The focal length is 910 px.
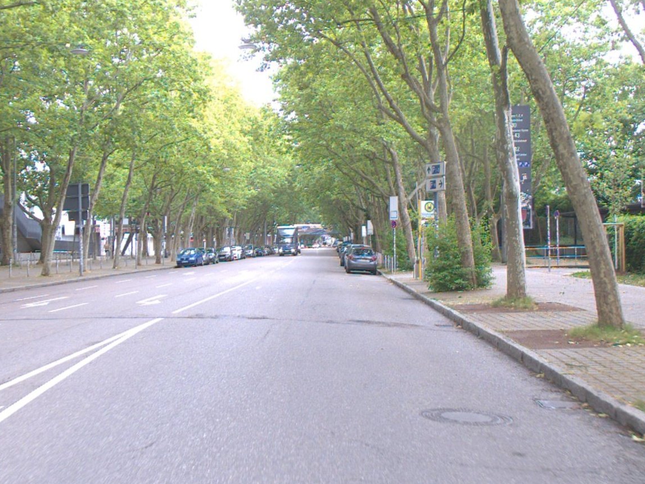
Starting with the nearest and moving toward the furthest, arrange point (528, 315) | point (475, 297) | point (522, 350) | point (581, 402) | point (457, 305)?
point (581, 402) < point (522, 350) < point (528, 315) < point (457, 305) < point (475, 297)

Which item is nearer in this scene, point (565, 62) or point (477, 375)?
point (477, 375)

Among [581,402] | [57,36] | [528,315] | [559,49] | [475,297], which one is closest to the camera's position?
[581,402]

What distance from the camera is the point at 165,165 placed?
209 ft

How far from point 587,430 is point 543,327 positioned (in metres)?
8.43

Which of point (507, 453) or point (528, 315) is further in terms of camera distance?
point (528, 315)

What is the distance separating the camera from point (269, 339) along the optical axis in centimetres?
1418

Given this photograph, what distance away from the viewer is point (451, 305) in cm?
2254

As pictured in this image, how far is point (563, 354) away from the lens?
1249cm

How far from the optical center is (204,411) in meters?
8.15

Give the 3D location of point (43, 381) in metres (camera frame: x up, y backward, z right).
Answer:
(-1.43, -9.55, -3.00)

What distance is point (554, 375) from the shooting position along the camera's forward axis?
37.6ft

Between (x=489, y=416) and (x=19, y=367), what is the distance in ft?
18.2

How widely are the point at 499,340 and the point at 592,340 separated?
163 cm

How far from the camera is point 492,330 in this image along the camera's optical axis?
16.1 meters

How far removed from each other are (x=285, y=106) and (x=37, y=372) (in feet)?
136

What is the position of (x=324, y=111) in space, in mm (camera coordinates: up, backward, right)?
(6822, -50040, 101)

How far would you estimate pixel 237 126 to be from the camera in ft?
244

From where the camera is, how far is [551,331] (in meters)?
15.8

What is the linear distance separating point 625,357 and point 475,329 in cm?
579

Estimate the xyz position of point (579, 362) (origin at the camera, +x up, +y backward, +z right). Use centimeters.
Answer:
(-145, -1177, 322)

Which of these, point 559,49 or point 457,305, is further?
point 559,49

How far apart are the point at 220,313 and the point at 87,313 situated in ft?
9.79
